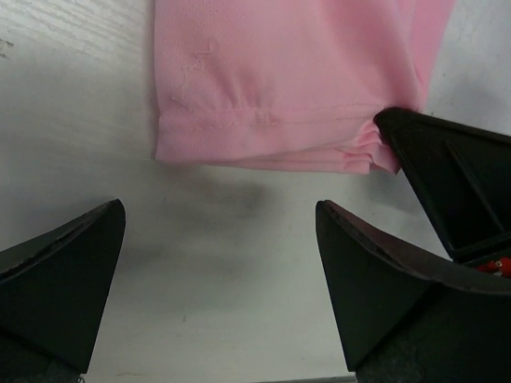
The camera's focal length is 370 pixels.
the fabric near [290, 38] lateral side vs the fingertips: Right.
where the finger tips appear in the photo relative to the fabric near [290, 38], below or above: Below.
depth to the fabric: 0.162 m.
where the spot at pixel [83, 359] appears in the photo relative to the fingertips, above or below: Below.
